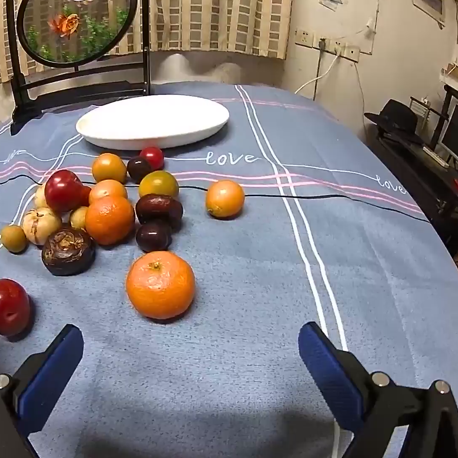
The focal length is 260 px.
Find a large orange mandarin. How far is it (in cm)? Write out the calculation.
Pixel: (159, 281)
Opposite edges: (126, 285), (194, 285)
Size in pixels = 194 - 126 = 68 px
Actual size ≈ 4.4 cm
Depth = focal length · actual size / size in pixels = 260 · 4.4 / 68 = 16.8 cm
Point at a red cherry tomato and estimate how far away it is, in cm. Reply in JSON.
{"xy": [5, 302], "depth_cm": 14.1}
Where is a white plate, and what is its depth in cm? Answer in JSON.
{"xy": [147, 120], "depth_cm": 42.4}
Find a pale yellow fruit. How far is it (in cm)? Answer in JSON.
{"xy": [77, 219], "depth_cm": 21.9}
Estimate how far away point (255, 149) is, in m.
0.34
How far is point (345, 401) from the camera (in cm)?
6.2
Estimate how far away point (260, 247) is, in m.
0.22
